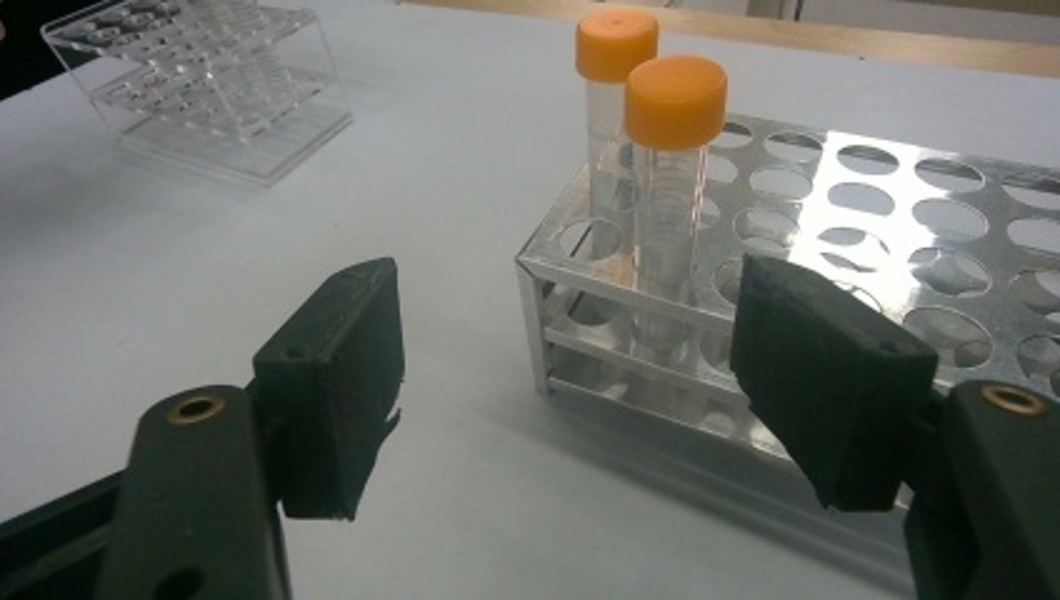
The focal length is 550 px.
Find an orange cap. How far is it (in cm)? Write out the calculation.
Pixel: (678, 83)
Endpoints: (626, 102), (723, 102)
Apparent size = 723 - 626 = 97 px
Actual size: about 1.9 cm
Distance from the camera = focal length * actual size / apparent size = 550 * 1.9 / 97 = 10.8 cm
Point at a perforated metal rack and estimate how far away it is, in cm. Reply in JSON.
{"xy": [926, 226], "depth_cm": 15.7}
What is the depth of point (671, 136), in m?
0.111
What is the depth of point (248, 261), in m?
0.282
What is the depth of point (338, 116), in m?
0.370
